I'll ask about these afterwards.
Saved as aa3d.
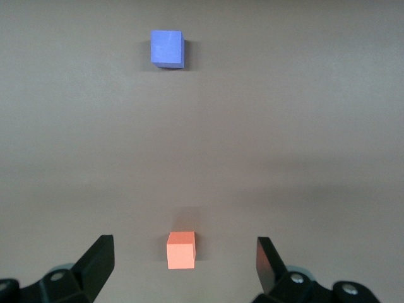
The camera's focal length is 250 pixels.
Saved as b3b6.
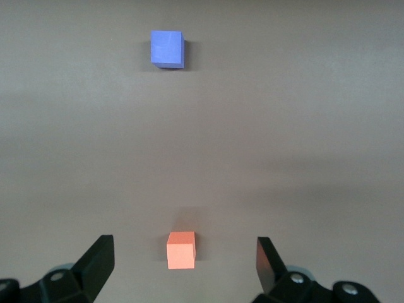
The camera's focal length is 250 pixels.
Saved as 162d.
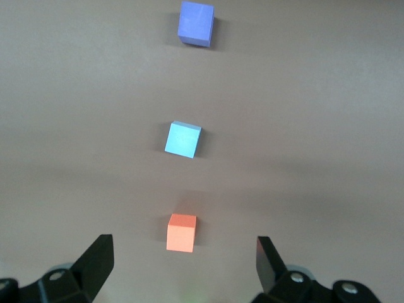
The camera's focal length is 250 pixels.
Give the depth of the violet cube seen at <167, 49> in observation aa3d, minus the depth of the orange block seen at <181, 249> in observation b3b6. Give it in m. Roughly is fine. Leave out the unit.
-0.07

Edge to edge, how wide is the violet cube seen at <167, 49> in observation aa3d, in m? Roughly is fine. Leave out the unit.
0.07

